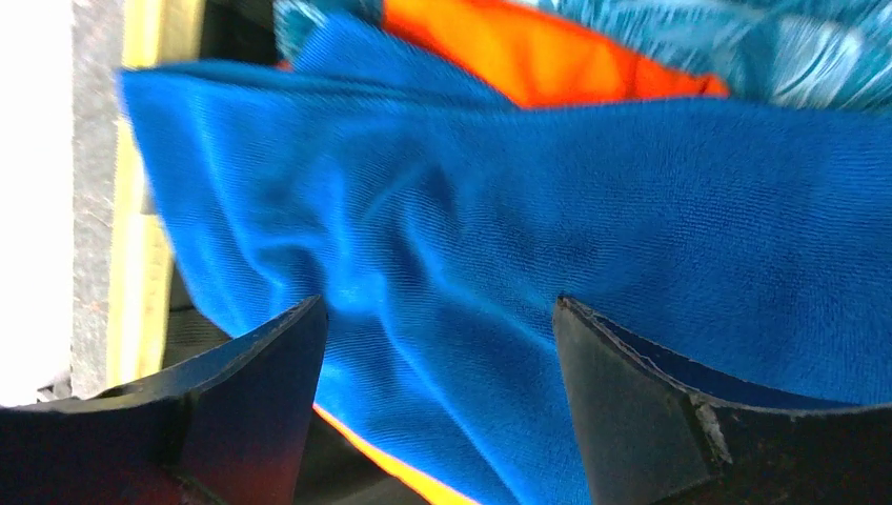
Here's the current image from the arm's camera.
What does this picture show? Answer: Two dark gripper fingers reach over a rumpled blue cloth, with orange and teal fabric behind it and a pale yellow edge at the left.
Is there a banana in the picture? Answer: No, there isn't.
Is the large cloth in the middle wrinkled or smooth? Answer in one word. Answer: Wrinkled
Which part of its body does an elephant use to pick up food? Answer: Its trunk
Tell me the sideways offset of the point at (588, 210) relative to the end effector. Answer: Right: 0.049 m.
